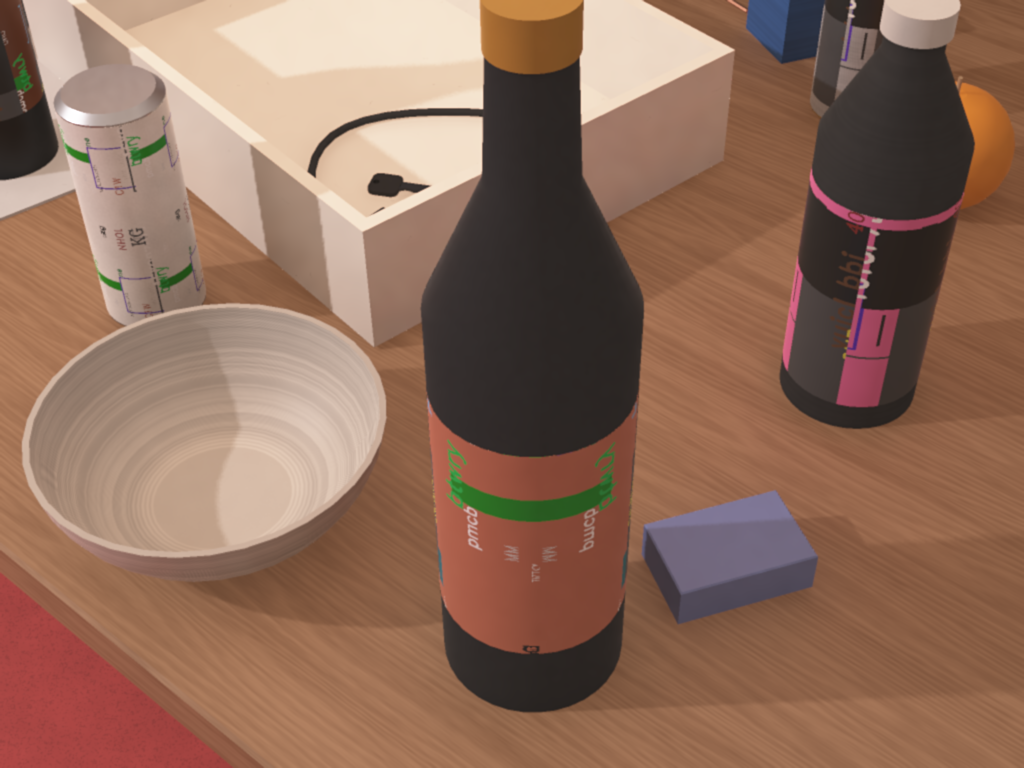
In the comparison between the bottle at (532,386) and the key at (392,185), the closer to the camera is the bottle.
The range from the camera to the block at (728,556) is 0.625 m.
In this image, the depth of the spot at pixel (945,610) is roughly 0.630 m.
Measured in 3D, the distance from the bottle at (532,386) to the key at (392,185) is 0.407 m.
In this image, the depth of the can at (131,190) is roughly 0.705 m.
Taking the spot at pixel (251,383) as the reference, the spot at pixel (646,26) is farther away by 0.153 m.
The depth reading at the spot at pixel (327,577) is 0.647 m.
